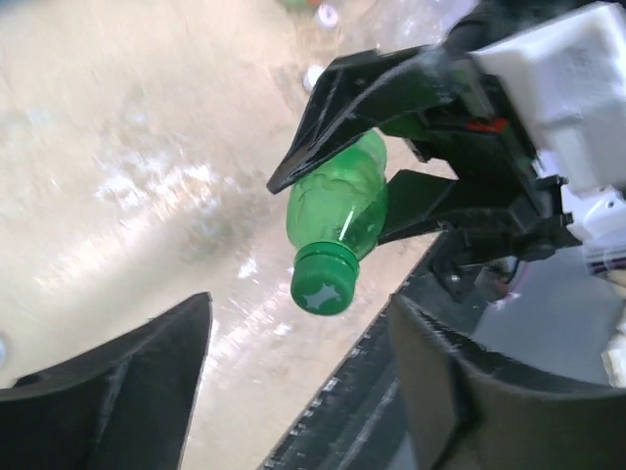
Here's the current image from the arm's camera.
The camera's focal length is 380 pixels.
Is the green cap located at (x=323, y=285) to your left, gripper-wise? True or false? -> False
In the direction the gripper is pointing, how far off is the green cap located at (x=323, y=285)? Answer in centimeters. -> 1.6
